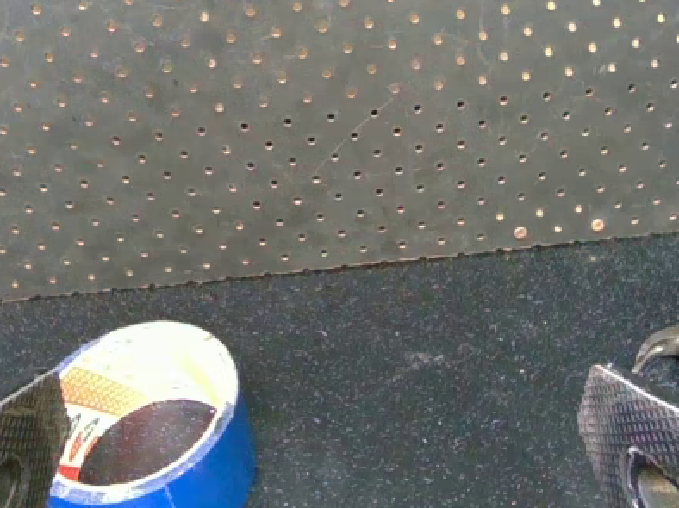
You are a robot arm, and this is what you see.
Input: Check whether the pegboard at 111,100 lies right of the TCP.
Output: No
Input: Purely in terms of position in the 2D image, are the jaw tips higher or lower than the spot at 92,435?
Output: Higher
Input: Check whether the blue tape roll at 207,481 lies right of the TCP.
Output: No
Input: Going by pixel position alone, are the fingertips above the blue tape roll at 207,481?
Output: Yes
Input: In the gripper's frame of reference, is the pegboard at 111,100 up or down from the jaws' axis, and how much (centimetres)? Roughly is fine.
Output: 3 centimetres down
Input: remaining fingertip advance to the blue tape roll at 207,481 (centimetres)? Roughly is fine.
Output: 7 centimetres
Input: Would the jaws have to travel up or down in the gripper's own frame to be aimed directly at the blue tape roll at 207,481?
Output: Down
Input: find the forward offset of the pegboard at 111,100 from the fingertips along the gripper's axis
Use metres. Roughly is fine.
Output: 0.24 metres
